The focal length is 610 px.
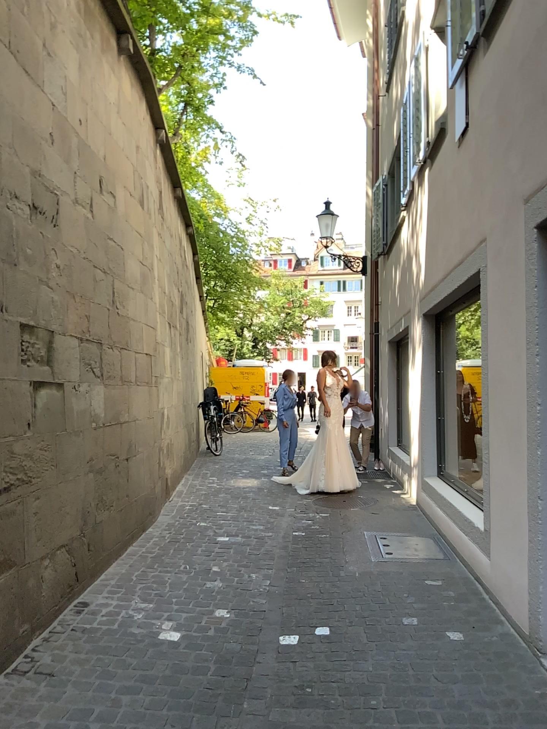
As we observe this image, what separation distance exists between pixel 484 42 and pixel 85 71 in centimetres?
278

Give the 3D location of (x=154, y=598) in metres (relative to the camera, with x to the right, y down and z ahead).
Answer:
(-0.74, 1.45, 3.74)

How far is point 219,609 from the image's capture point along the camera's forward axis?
360cm

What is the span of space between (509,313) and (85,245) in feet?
9.20

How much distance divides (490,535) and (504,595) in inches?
14.1

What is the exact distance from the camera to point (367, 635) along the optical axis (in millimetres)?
3193

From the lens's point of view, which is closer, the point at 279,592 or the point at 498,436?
the point at 498,436

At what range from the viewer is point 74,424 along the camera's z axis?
3.84 meters

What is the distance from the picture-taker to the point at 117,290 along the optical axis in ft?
16.1

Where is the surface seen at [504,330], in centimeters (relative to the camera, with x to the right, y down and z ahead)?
(123, -17, 327)

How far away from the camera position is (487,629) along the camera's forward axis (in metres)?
3.20

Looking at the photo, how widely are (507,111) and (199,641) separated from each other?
10.8 feet

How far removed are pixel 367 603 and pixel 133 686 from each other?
1.50 m

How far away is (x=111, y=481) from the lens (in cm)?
455

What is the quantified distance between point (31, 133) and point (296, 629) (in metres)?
3.11

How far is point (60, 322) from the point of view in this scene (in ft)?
12.1

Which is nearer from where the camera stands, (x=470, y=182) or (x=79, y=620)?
(x=79, y=620)

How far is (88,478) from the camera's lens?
4051mm

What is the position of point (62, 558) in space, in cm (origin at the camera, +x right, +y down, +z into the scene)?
(-124, 115, 355)

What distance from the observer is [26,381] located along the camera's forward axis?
316 centimetres
